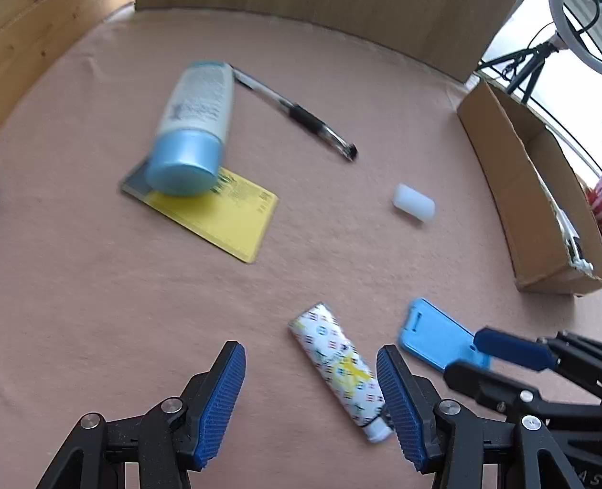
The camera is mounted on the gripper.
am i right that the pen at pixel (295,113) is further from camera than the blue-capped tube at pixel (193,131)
Yes
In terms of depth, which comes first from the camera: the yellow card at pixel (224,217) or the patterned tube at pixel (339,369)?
The patterned tube is nearer the lens.
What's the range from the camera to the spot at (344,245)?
18.3 centimetres, roughly.
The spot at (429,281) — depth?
Its depth is about 19.0 centimetres.
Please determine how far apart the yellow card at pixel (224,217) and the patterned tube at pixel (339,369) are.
The distance is about 10.6 centimetres.
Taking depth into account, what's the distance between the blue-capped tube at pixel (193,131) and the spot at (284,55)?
Straight line: 18.4 centimetres.
